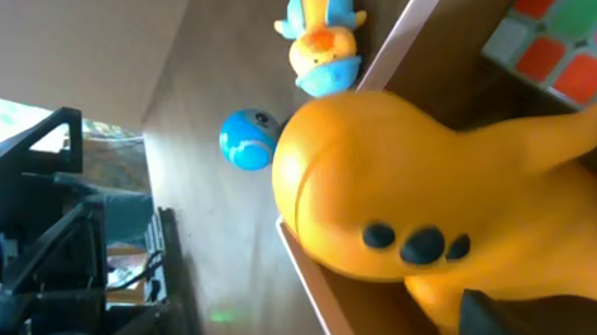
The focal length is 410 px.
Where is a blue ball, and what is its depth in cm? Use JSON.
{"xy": [252, 129], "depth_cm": 37.7}
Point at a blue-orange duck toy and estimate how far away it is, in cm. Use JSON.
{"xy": [321, 22], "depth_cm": 32.9}
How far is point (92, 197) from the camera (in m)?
0.35
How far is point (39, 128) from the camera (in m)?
0.33
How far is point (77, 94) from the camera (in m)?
0.85
